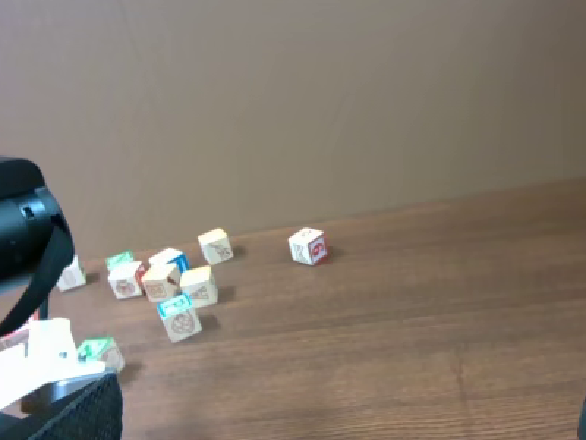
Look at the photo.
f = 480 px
- Give the lateral move that would center the gripper on the cube at (308, 244). (Unit: cm) No need to be exact. Write numbers in words.
- Five centimetres left.
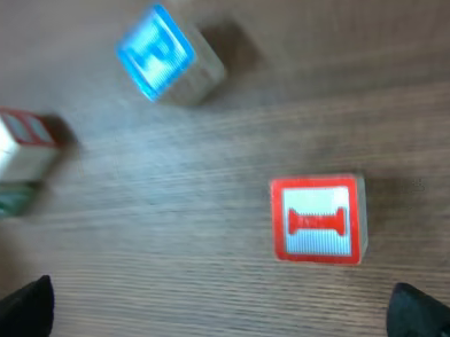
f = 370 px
- Give the lateral move that would center the gripper on the red-lettered cube at (10, 146). (Unit: cm) No need to be exact. Write numbers in words.
- Eleven centimetres left.
